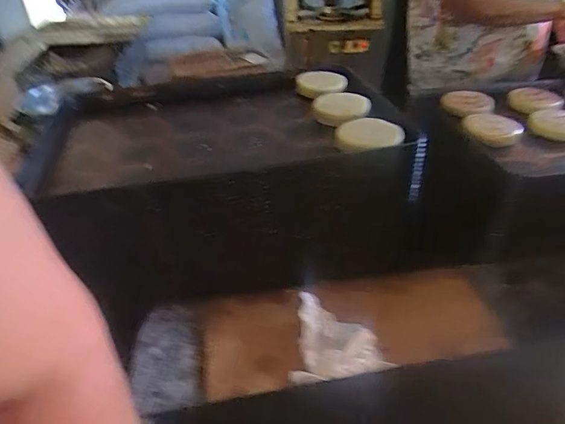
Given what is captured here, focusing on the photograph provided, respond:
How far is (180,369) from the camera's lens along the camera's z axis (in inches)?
23.16

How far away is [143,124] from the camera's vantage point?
788 millimetres

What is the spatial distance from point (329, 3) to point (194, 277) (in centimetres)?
201.2

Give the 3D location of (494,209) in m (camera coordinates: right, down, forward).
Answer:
(0.371, -0.004, 0.729)

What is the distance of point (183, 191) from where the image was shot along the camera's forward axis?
0.568 m

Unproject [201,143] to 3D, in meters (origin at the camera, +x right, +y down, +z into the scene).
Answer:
(-0.137, -0.116, 0.709)

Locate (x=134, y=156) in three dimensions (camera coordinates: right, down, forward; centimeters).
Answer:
(-24.8, -9.4, 70.3)

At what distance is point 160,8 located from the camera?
2.572 meters

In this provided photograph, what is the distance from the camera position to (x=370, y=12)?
2092 mm

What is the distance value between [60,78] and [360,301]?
1437 millimetres

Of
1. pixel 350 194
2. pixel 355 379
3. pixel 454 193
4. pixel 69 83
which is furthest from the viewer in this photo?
pixel 69 83

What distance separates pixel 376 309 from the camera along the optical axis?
0.668 metres

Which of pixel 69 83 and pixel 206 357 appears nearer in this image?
pixel 206 357

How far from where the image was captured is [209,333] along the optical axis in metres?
0.622

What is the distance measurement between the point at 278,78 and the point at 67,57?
5.032ft

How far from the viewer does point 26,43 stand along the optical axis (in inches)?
78.66

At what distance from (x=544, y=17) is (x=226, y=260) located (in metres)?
0.945

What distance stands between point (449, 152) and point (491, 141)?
8.8cm

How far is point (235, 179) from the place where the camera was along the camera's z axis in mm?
566

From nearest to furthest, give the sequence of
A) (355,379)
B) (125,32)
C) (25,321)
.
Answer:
(25,321) → (355,379) → (125,32)

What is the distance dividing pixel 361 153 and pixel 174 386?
0.417 m

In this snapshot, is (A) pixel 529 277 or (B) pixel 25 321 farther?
(A) pixel 529 277

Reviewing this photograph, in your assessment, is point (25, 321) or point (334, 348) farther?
point (334, 348)
